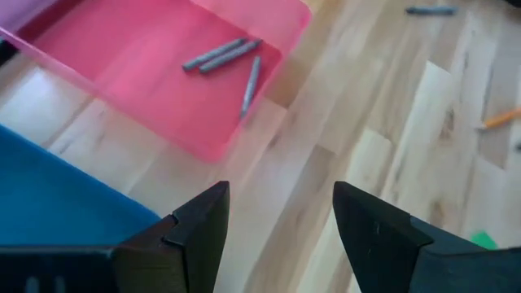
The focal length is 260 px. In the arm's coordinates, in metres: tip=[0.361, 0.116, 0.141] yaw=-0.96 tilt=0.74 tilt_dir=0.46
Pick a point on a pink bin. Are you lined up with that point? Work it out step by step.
Pink bin: pixel (116, 45)
Where the gripper would land if lowered straight down: (251, 229)
Error right in the picture ≈ -0.156 m
Error up in the picture ≈ 0.195 m
Picture right, in the arm's axes = (cos(yaw), sin(yaw)) = (cos(-0.96), sin(-0.96)) = (0.574, -0.819)
Picture up, in the arm's axes = (-sin(yaw), cos(yaw)) = (0.819, 0.574)
Move = error right * picture right + error up * picture up = -0.156 * (0.574, -0.819) + 0.195 * (0.819, 0.574) = (0.070, 0.240) m
Target = tip + move = (0.361, 0.116) + (0.070, 0.240) = (0.431, 0.356) m
Distance to move = sqrt(0.070^2 + 0.240^2) = 0.250 m
Lined up (within 0.02 m)? 0.250 >= 0.02, so no
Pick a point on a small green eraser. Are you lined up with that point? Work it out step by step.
Small green eraser: pixel (480, 237)
Where the gripper would land if lowered straight down: (251, 229)
Error right in the picture ≈ 0.247 m
Error up in the picture ≈ -0.007 m
Picture right, in the arm's axes = (cos(yaw), sin(yaw)) = (cos(-0.96), sin(-0.96)) = (0.574, -0.819)
Picture up, in the arm's axes = (-sin(yaw), cos(yaw)) = (0.819, 0.574)
Move = error right * picture right + error up * picture up = 0.247 * (0.574, -0.819) + (-0.007) * (0.819, 0.574) = (0.136, -0.206) m
Target = tip + move = (0.361, 0.116) + (0.136, -0.206) = (0.497, -0.090) m
Distance to move = sqrt(0.136^2 + (-0.206)^2) = 0.247 m
Lined up (within 0.02 m)? 0.247 >= 0.02, so no
